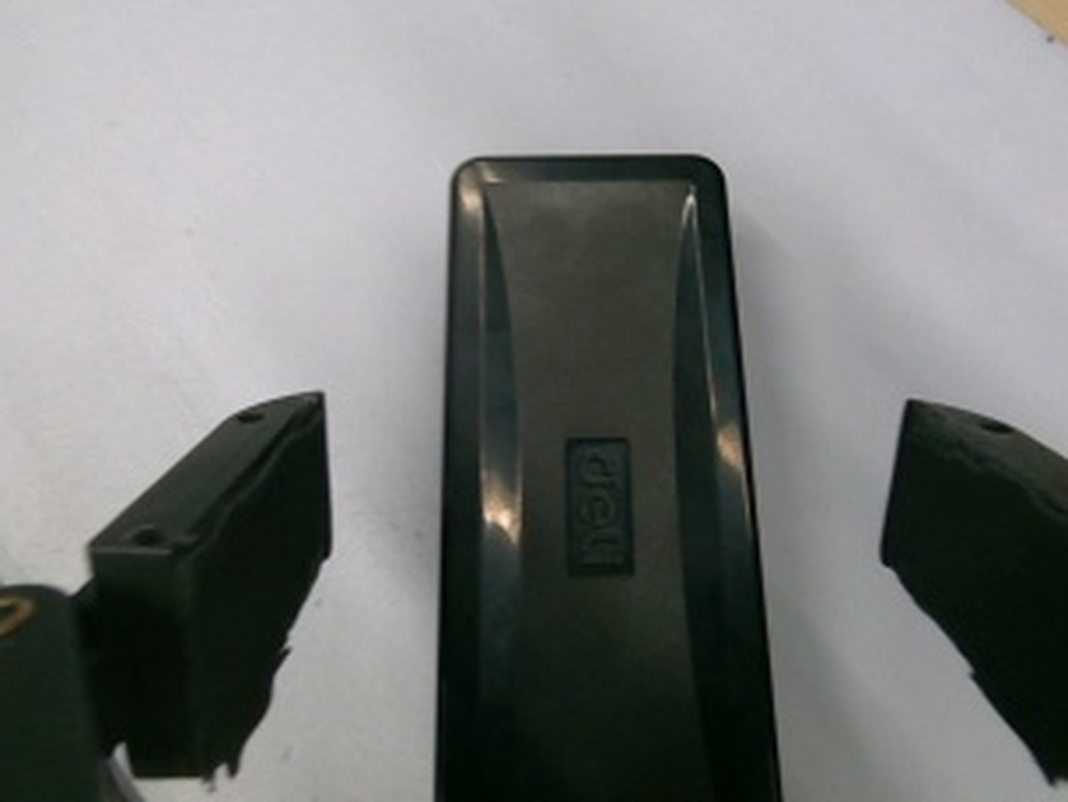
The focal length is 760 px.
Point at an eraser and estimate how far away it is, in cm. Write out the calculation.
Location: (604, 488)
Opposite edges: (446, 479), (751, 479)
Apparent size = 751 - 446 = 305 px
True size ≈ 4.7 cm
Distance from the camera = focal length · true size / apparent size = 760 · 4.7 / 305 = 11.7 cm
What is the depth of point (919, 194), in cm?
16.6
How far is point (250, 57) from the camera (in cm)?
17.8
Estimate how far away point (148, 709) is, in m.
0.065
